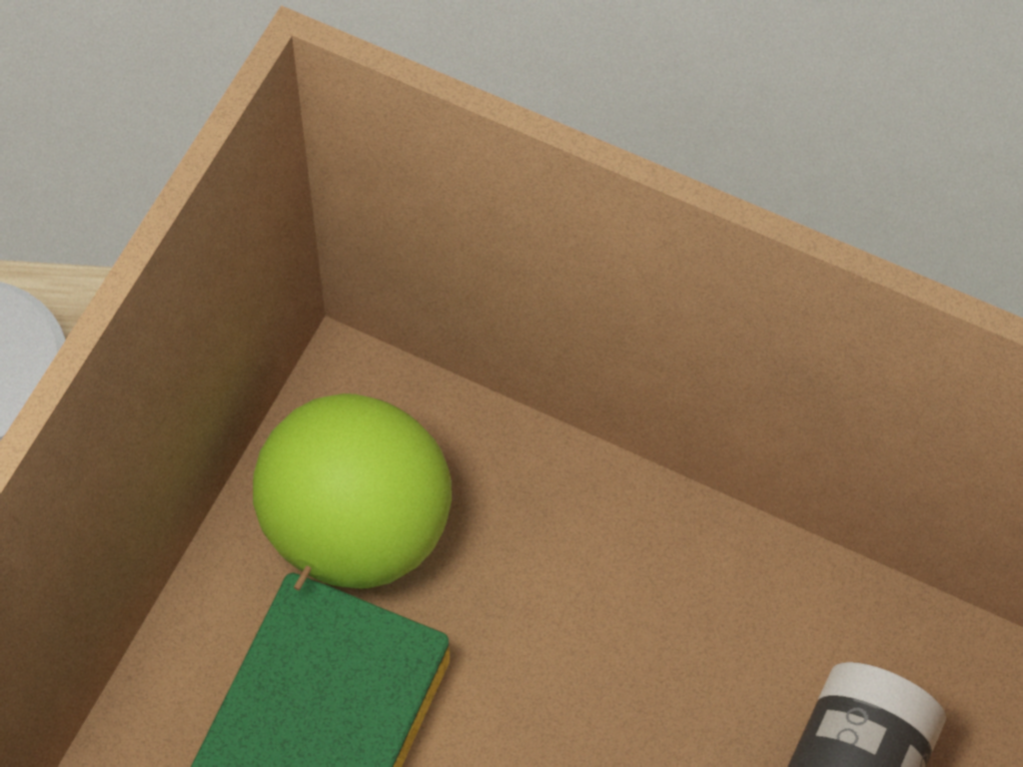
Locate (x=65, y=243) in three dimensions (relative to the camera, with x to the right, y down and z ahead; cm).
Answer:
(-31.9, -10.0, 176.5)

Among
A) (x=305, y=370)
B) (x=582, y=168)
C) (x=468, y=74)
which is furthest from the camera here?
(x=468, y=74)

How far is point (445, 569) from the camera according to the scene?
3.384 feet

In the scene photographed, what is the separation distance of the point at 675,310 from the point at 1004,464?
135mm

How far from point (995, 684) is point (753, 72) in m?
0.594

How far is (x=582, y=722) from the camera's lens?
1.003m

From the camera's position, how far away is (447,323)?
3.387ft

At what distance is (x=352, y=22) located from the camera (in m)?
1.493

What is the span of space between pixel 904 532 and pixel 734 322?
14.0 centimetres

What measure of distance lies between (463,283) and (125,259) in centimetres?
18.5

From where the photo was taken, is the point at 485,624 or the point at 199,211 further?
the point at 485,624

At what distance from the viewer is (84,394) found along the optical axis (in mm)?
843

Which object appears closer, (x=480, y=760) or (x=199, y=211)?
(x=199, y=211)

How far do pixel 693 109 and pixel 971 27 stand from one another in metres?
0.189

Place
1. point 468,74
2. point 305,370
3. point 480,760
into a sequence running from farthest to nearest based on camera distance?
point 468,74, point 305,370, point 480,760

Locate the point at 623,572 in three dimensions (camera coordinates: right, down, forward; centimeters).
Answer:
(4.7, 7.9, 103.2)

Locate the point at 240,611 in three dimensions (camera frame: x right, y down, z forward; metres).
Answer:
(-0.112, 0.094, 1.022)

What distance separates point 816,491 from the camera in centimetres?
100.6

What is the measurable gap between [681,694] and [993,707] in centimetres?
12.7

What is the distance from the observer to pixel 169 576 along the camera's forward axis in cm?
102.7

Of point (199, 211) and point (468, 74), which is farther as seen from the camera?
point (468, 74)

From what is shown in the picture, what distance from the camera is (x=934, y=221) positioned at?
166.0 centimetres

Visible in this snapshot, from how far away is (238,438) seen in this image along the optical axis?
1037mm
